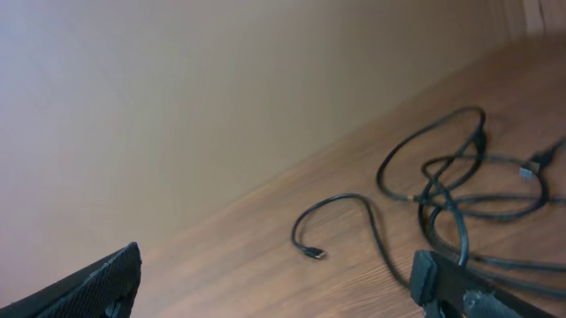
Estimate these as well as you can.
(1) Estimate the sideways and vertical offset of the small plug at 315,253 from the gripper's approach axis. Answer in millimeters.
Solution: right 44 mm and down 196 mm
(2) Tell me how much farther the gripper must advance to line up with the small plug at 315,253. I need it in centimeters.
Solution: approximately 22 cm
